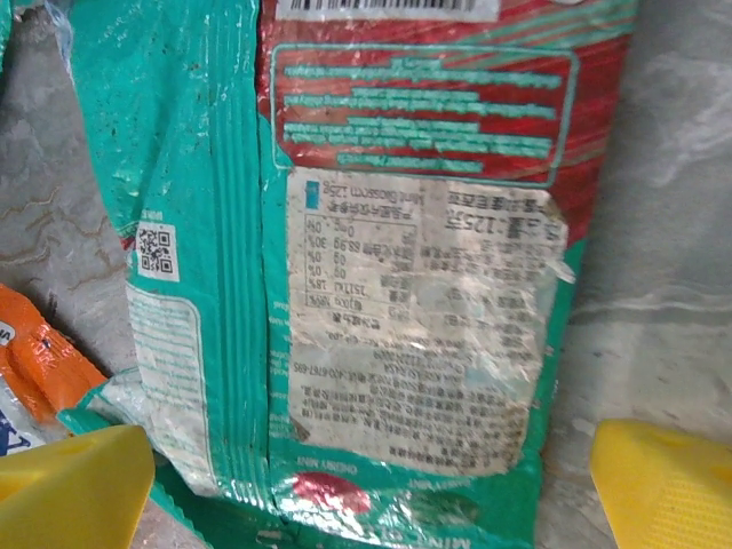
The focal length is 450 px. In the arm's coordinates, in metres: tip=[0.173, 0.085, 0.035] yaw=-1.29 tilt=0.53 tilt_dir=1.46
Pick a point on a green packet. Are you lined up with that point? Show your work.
Green packet: pixel (349, 185)
Spot straight below the gripper: (372, 444)
Error right in the picture: about -0.002 m
Error up in the picture: about 0.054 m
Picture right, in the arm's axes = (cos(yaw), sin(yaw)) = (cos(-1.29), sin(-1.29)) = (0.277, -0.961)
Picture up, in the arm's axes = (-sin(yaw), cos(yaw)) = (0.961, 0.277)
Move = error right * picture right + error up * picture up = -0.002 * (0.277, -0.961) + 0.054 * (0.961, 0.277) = (0.051, 0.017) m
Target = tip + move = (0.173, 0.085) + (0.051, 0.017) = (0.224, 0.102) m
Length of the move = sqrt(0.051^2 + 0.017^2) = 0.054 m
Lined up (within 0.02 m)? 0.054 >= 0.02, so no
